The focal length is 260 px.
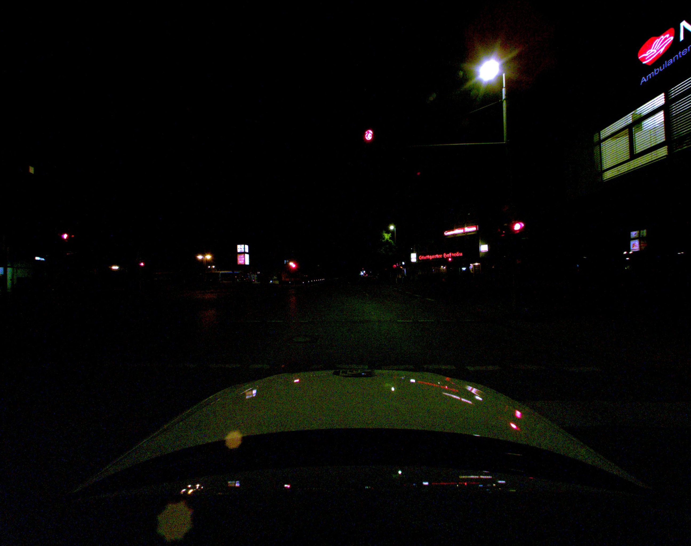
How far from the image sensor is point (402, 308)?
11.2 metres

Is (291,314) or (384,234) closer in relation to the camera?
(291,314)

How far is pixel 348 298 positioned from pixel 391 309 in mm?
5404

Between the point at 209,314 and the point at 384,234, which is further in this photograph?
the point at 384,234

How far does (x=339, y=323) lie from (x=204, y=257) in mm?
26915

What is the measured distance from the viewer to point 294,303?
13517 mm

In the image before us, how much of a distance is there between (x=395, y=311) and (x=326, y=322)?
337 cm

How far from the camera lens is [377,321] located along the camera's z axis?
8218 millimetres

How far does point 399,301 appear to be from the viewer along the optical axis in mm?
13843

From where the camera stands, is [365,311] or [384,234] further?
[384,234]

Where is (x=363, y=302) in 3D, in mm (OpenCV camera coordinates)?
(691, 1631, 13634)

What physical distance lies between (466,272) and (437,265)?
22.7 ft

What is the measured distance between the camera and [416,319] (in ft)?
27.7

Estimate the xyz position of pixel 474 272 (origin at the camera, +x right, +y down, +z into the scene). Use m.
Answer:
(17.77, 0.18, 37.04)

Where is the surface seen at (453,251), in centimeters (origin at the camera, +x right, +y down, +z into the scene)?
(1426, -280, 3592)

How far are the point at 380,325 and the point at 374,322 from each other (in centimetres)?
63

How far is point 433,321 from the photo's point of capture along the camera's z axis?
8.16m

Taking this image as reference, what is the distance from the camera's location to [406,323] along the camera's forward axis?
7.83 m

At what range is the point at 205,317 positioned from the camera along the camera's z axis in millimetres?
9713

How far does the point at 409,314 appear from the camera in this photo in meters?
9.52

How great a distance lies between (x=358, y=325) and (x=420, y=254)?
34.7 metres
